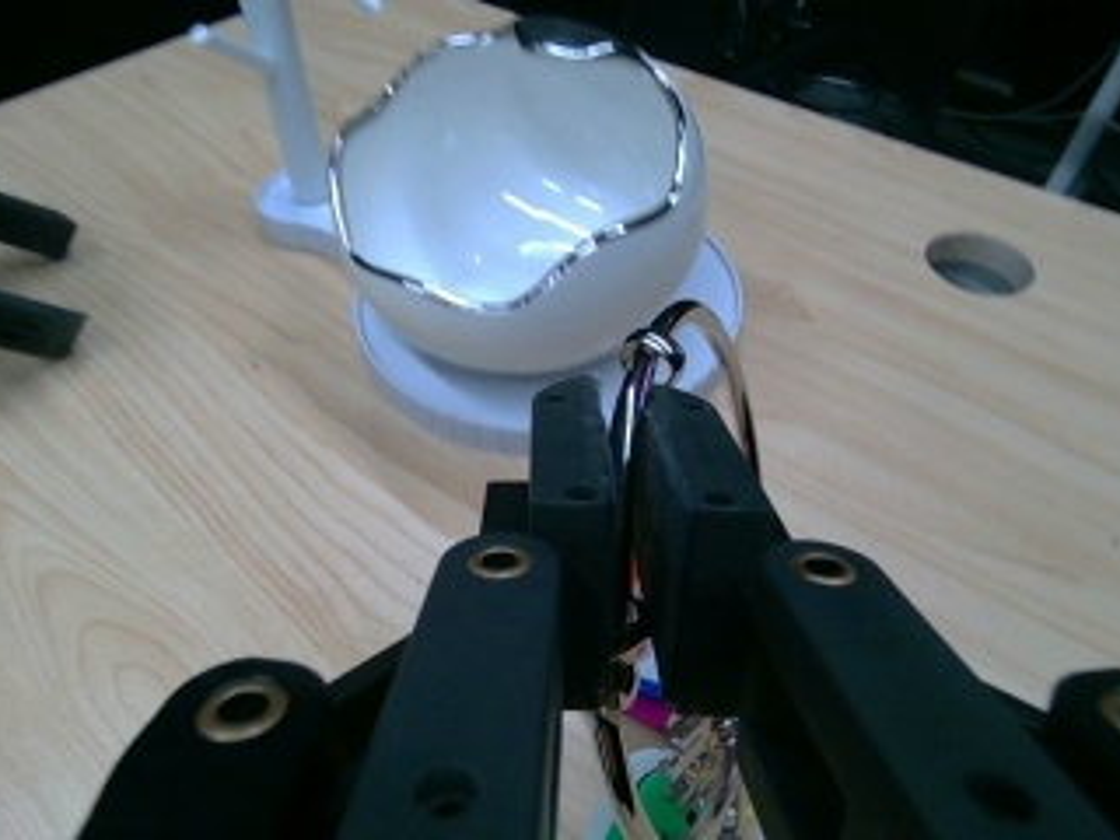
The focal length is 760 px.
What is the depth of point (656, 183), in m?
0.288
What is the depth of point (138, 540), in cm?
26.9
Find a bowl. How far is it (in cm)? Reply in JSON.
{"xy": [516, 166], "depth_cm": 32.8}
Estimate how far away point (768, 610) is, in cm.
6.9
